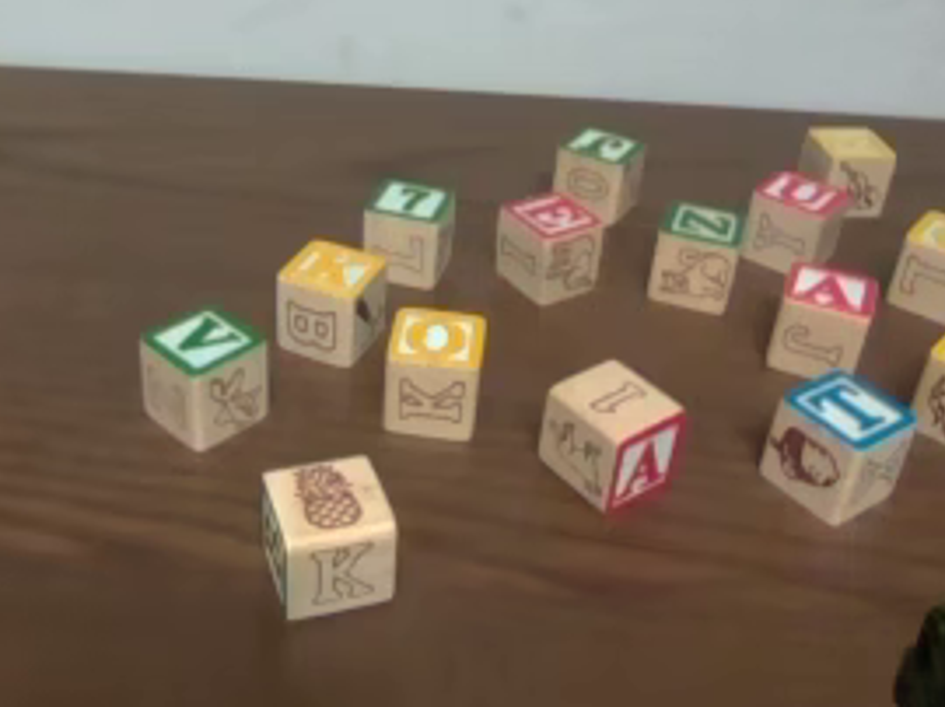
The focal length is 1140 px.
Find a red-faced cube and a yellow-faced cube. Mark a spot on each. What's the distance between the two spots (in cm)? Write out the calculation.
Red-faced cube: at (831, 302), depth ≈ 39.1 cm
Yellow-faced cube: at (432, 372), depth ≈ 35.9 cm
Difference in the image plane ≈ 14.2 cm
Depth difference = 39.1 - 35.9 = 3.2 cm
Straight-line distance = √(difference in the image plane² + depth difference²) = √(14.2² + 3.2²) = 14.6 cm
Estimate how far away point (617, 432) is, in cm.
33.0
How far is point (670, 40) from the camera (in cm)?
59.7
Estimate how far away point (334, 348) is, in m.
0.400
